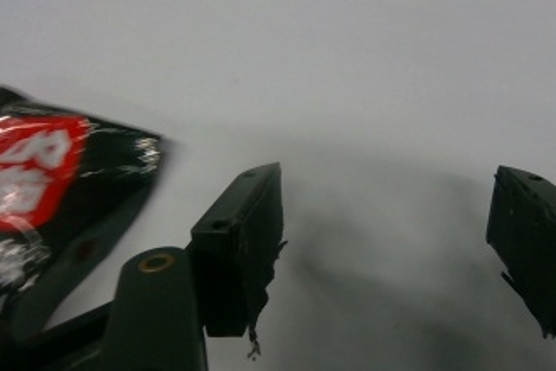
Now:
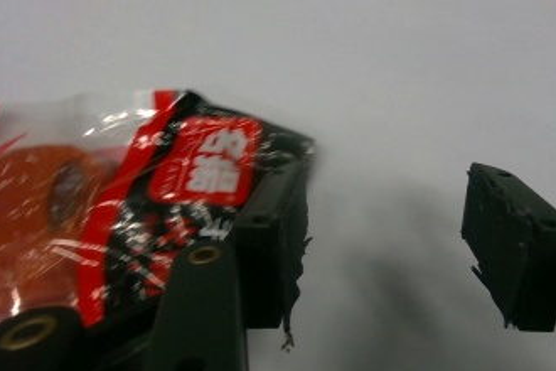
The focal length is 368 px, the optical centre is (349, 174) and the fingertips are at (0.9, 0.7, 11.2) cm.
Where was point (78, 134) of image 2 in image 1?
out of view
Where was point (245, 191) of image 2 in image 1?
[50, 207]
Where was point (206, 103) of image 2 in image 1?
[23, 101]
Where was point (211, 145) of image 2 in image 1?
[13, 154]
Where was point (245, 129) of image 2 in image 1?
[69, 129]
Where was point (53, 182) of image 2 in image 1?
out of view
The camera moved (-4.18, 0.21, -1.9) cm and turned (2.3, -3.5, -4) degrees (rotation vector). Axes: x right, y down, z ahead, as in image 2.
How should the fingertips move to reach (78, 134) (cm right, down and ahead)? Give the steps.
In image 1: out of view, so can't triangulate
Depth: about 14.3 cm
Right of the camera: about -10.7 cm
Down from the camera: about -1.6 cm
Offset = (right, down, depth) - fingertips = (-10.7, -1.6, 14.3) - (0.9, 0.7, 11.2) = (-11.6, -2.3, 3.1) cm
Would closing now pinch that exact spot? no
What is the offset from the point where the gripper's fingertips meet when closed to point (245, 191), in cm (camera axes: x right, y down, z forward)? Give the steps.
In image 1: (50, 207)
Lens distortion: small
Without the rotation = (50, 207) rotated by (-2.3, 3.5, 4) degrees = (83, 201)
Disparity in x = 83 - 245 = -162 px
Pixels from centre = 83 - 349 = -266 px
Depth = (focal length * move right - pixels from centre * move ahead) / disparity = (368 * (-4.18) - (-266) * (-1.9)) / (-162) = (-1538.24 - 505.4) / (-162) = -2043.64 / (-162) = 12.6 cm
Right of the camera = (x - centre x) * depth / focal length = (245 - 349) * 12.6 / 368 = -3.6 cm
Down from the camera = (y - centre y) * depth / focal length = (191 - 174) * 12.6 / 368 = 0.6 cm
Offset = (right, down, depth) - fingertips = (-3.6, 0.6, 12.6) - (0.9, 0.7, 11.2) = (-4.5, -0.1, 1.4) cm
Would closing now pinch that exact spot? maybe
